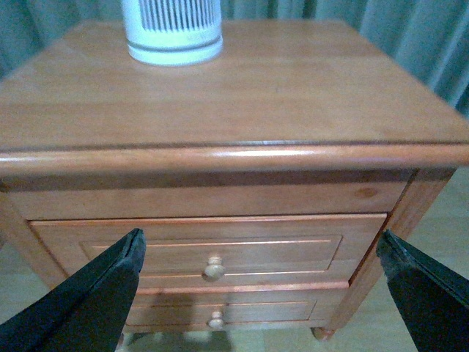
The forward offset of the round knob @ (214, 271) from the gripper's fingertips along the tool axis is 16.6 centimeters.
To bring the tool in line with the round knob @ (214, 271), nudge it left.
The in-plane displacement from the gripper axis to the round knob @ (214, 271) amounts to 3.2 centimeters left and 19.5 centimeters down.
